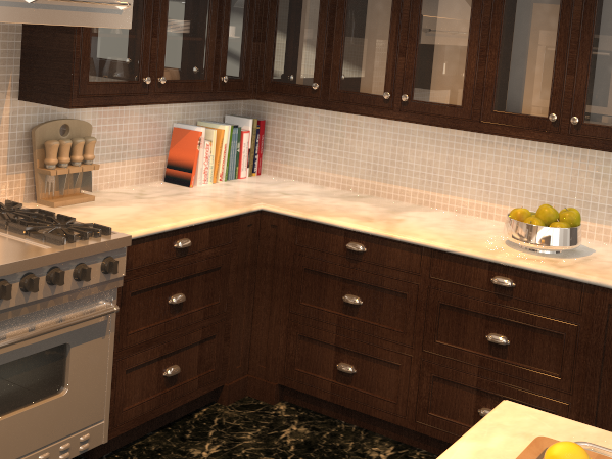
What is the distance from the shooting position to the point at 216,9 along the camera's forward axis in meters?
4.08

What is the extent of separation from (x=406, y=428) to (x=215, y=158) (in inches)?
61.8

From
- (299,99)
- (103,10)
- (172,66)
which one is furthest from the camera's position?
(299,99)

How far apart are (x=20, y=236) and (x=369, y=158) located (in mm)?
1861

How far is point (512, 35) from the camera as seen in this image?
3.71 metres

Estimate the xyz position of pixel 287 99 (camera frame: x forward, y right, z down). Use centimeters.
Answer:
(437, -9, -63)

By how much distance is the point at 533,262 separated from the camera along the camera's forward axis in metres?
3.50

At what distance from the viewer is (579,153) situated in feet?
12.9

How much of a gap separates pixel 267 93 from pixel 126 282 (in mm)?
1351

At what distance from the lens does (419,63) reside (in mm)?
3960

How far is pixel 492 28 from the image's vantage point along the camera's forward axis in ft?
12.3

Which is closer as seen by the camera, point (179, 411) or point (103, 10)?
point (103, 10)

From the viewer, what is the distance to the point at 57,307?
3219 millimetres

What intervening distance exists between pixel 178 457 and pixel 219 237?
89cm

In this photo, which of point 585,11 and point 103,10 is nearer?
point 103,10

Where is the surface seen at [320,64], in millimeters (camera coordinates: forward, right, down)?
(4237, 67, -781)

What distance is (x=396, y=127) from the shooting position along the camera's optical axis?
4402 mm

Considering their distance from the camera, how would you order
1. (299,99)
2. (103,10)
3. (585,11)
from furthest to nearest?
(299,99)
(585,11)
(103,10)

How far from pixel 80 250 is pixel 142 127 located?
1.23m

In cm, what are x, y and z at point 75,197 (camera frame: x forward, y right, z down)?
(385, -97, -14)

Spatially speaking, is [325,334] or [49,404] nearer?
[49,404]

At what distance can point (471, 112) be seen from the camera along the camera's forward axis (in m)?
3.86

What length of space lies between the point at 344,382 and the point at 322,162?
1177 mm
